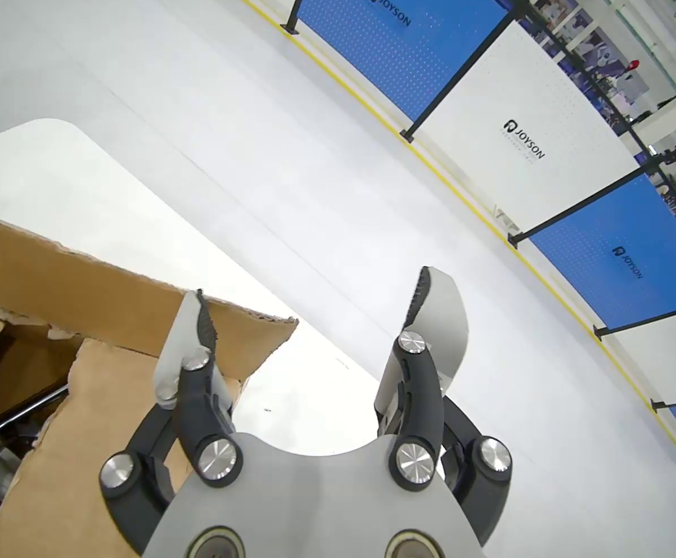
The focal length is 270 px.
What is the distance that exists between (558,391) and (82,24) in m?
3.85

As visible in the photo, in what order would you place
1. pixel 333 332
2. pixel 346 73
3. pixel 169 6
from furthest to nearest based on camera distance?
pixel 346 73
pixel 169 6
pixel 333 332

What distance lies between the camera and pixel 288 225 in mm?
1398

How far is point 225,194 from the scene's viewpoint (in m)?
1.29

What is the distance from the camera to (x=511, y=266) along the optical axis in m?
2.41

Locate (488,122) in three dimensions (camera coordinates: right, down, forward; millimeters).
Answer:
(1176, -1239, 2148)

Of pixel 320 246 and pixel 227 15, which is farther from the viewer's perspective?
pixel 227 15

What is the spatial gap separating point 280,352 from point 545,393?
2.25 m

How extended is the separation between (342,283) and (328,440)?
1038 mm

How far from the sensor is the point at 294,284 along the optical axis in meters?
1.26

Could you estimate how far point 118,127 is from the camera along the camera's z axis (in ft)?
3.86

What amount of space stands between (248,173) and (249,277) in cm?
117.7

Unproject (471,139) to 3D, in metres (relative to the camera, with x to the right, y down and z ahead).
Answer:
(1.092, -1.161, 2.274)

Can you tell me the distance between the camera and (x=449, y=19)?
6.024ft

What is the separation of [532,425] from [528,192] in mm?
1828

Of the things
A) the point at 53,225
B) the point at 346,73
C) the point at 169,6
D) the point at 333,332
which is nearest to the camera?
the point at 53,225

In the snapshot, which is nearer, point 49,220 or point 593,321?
point 49,220

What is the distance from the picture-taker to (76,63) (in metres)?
1.17

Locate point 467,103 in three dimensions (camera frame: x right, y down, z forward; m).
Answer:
(1.004, -1.379, 2.130)

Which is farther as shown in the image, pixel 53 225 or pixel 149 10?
pixel 149 10

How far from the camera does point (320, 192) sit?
5.251ft

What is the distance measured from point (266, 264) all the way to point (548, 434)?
208.5 cm

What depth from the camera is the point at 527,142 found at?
2112mm
